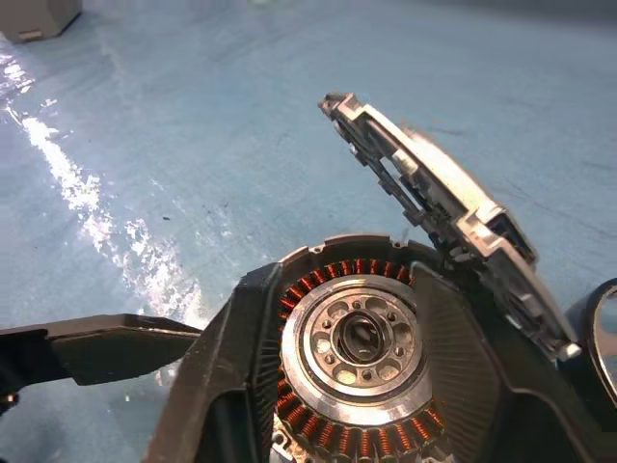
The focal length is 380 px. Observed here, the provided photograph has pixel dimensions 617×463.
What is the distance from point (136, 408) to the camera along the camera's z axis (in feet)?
0.528

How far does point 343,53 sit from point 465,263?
1.173 feet

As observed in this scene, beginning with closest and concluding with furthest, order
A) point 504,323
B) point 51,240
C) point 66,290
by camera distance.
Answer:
1. point 504,323
2. point 66,290
3. point 51,240

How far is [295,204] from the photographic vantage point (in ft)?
0.779

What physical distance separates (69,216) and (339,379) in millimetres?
223

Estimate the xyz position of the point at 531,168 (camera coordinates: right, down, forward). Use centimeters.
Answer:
(14.0, -3.9, 23.4)

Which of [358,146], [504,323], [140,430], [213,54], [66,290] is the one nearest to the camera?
[504,323]

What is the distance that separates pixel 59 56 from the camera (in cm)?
50.1

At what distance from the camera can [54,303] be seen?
0.205 metres

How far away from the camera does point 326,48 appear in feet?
1.327

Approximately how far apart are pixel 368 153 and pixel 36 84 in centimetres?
49.8

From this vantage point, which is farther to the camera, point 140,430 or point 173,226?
point 173,226

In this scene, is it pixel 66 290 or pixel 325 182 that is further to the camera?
pixel 325 182

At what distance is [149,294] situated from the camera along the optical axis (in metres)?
0.201

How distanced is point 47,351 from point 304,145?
0.672 feet

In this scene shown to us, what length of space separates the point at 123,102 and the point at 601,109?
40.6 centimetres

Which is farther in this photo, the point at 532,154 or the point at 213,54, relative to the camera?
the point at 213,54

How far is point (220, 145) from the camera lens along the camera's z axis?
0.296 m

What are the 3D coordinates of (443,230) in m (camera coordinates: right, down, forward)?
(0.034, 0.000, 0.092)

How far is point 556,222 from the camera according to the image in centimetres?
20.2

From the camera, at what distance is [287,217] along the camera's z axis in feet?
0.757

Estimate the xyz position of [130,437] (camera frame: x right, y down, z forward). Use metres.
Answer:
(-0.071, 0.083, 0.153)

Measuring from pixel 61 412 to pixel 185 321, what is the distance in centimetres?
6.3
